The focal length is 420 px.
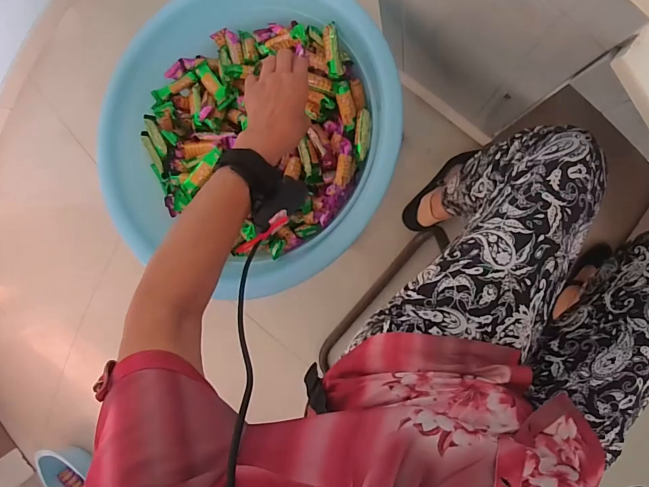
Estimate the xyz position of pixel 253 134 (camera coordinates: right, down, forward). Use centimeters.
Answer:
(-8.2, -12.0, 44.9)

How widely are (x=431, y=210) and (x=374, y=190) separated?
0.341 meters

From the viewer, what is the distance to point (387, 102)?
48.6 cm

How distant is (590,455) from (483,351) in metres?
0.209

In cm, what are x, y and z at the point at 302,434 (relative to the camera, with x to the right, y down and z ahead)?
(-2.1, 13.5, 27.6)

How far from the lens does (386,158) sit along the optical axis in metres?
0.486

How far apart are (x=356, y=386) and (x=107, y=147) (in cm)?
48.8

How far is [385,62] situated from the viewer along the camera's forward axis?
47.3cm

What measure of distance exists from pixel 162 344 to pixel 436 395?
0.264 meters

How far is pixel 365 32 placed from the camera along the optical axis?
1.561 ft

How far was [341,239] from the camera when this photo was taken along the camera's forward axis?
51.9 centimetres

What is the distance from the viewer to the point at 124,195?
57.1cm

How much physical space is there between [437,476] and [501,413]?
0.152m

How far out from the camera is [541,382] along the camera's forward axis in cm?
45.9

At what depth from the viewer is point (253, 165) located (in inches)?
17.07

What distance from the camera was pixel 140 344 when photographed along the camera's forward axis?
0.311 metres

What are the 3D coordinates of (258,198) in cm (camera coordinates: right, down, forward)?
(-7.0, -4.6, 43.3)

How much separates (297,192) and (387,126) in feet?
0.454
